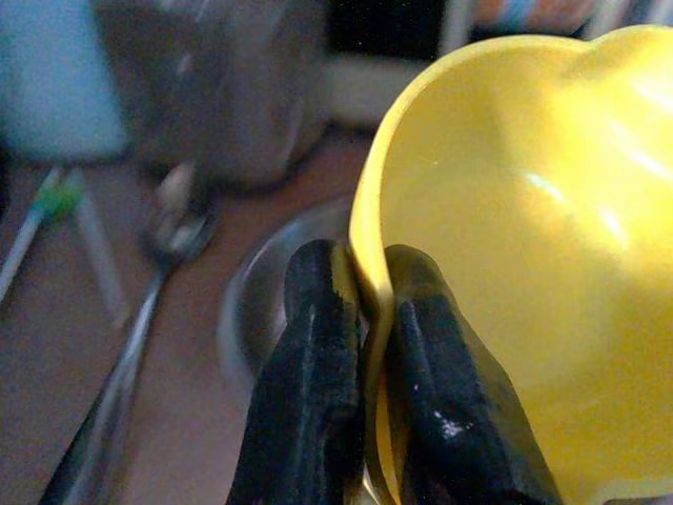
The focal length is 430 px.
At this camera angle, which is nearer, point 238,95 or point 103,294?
point 103,294

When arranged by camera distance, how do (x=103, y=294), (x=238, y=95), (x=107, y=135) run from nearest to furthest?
(x=103, y=294)
(x=238, y=95)
(x=107, y=135)

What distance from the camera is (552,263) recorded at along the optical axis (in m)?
0.145

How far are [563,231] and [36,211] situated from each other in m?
0.275

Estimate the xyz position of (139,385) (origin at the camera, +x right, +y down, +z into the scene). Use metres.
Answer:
(-0.079, 0.053, 0.168)

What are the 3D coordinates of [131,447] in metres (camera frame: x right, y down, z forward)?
(-0.073, 0.069, 0.150)

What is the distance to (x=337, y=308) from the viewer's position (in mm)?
68

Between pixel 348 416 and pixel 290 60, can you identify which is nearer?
pixel 348 416

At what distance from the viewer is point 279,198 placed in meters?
0.270

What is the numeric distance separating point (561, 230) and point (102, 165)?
28.5 cm

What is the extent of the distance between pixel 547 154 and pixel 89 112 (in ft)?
0.927

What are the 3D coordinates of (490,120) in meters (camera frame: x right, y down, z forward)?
(0.050, -0.044, 0.139)

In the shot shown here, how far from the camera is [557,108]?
0.142m

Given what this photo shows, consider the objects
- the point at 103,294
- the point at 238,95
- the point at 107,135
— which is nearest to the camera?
the point at 103,294

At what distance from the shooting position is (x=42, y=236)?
231 mm

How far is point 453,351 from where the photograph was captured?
62mm

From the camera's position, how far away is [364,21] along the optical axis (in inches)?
11.61

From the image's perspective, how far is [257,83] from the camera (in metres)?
0.234

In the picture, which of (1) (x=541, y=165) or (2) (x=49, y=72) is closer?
(1) (x=541, y=165)

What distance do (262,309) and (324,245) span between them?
113 mm

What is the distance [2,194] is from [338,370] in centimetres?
29.5

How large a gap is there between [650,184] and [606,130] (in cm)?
2.3

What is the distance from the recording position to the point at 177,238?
22.1 cm
